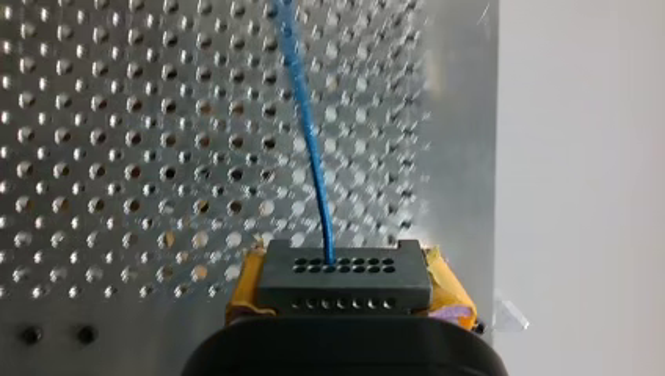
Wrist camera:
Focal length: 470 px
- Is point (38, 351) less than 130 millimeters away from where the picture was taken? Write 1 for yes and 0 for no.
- 0
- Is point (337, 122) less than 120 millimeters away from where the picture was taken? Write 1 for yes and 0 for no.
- 0
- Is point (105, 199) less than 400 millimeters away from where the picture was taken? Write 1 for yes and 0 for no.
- 1
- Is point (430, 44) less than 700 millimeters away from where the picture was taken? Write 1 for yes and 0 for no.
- 1
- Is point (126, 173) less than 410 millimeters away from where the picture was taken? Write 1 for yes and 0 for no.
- 1
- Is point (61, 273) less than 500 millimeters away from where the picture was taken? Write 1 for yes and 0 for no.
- 1
